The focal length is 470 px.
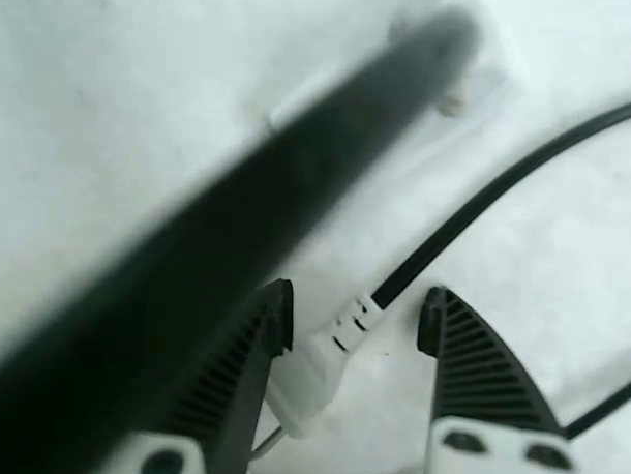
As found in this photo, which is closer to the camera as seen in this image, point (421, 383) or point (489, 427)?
point (489, 427)

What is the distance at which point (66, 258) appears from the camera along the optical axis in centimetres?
13.9

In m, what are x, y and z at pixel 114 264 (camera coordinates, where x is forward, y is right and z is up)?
(0.136, -0.058, -0.008)

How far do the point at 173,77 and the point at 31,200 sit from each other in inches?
2.25

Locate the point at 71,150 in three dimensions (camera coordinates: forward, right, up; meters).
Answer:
(0.129, -0.066, 0.023)

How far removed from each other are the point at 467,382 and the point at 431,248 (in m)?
0.035

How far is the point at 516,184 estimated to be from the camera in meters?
0.107

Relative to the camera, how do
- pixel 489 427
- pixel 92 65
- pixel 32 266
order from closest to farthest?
pixel 489 427
pixel 92 65
pixel 32 266

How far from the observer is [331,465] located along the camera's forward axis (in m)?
0.140

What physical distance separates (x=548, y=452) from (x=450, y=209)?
5.6 centimetres

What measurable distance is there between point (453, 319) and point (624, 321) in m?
0.043

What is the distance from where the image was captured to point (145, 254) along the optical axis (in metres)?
0.133

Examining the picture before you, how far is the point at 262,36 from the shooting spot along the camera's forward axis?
110 mm

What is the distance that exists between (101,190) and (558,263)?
0.393 ft

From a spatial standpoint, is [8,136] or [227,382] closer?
[227,382]

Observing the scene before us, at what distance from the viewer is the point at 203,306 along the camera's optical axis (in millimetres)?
133

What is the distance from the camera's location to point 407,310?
12.2 cm

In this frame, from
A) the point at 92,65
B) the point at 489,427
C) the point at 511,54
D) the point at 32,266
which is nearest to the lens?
the point at 489,427

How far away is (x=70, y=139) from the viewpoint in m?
0.128

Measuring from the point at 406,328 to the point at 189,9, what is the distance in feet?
0.314

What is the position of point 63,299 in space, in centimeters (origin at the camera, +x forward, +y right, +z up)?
(14.3, -7.6, -1.9)

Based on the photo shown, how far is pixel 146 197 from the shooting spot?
0.128 m

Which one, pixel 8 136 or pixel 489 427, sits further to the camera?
pixel 8 136
